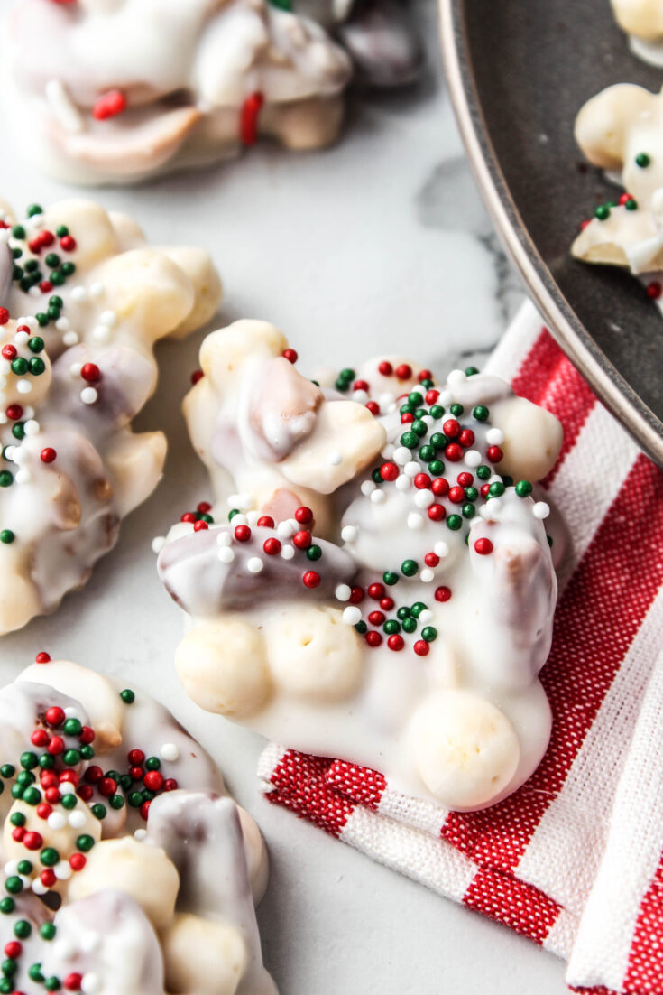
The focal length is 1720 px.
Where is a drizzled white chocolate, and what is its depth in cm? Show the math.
Location: (369, 568)
Edge pixels: (245, 321), (484, 803)
Apparent span = √((484 - 245)² + (803 - 321)²) = 538 px
Real span ≈ 6.0 cm
Depth = focal length · real span / apparent span = 1720 · 6.0 / 538 = 19.2 cm
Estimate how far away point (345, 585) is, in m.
0.19
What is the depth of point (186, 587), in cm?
18.9
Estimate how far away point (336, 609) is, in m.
0.19
